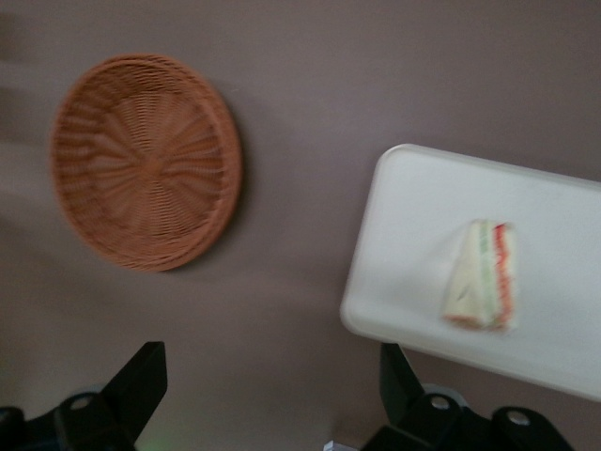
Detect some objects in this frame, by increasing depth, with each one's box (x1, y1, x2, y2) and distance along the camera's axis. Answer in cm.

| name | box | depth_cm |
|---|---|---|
| white tray | [341, 145, 601, 400] | 48.1 |
| brown wicker basket | [51, 54, 242, 272] | 53.7 |

